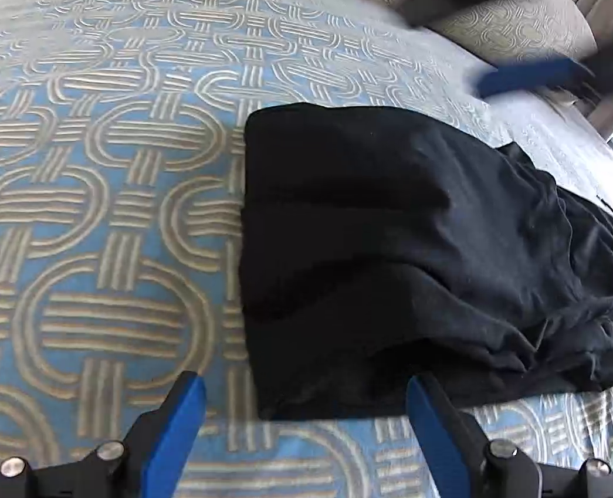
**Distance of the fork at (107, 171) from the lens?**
No fork in view, so I can't say.

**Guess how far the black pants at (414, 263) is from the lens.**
roughly 12.7 centimetres

